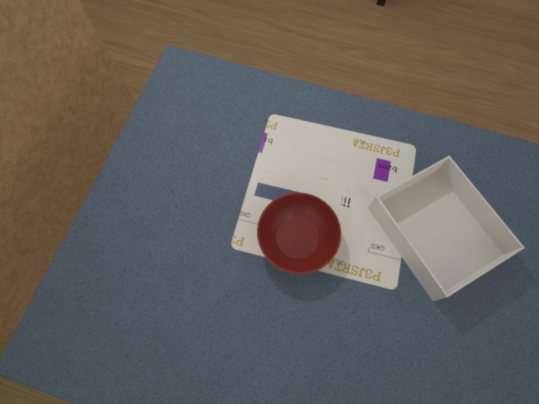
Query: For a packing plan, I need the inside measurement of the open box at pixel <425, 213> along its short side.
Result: roughly 130 millimeters
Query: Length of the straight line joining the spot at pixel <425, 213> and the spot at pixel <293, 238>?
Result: roughly 211 millimeters
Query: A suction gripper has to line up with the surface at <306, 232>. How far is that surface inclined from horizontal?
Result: roughly 0 degrees
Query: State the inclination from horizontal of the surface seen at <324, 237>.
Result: roughly 42 degrees
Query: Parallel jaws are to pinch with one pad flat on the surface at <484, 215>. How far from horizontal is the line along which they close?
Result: roughly 0 degrees
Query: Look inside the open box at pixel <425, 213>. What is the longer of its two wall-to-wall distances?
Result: roughly 158 millimeters
